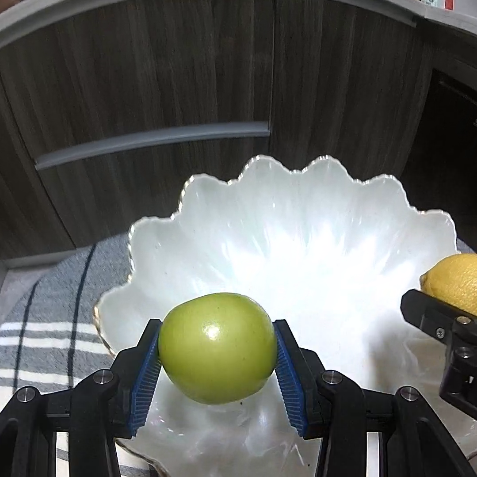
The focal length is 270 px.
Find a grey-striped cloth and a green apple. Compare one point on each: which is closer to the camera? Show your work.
Grey-striped cloth: pixel (47, 346), depth: about 19.3 cm
Green apple: pixel (216, 340), depth: about 8.5 cm
Depths: 8.5 < 19.3
Closer: green apple
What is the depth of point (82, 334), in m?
0.202
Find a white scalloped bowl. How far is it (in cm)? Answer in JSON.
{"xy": [326, 248], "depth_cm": 23.0}
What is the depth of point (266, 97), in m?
0.502
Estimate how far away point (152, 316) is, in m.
0.169
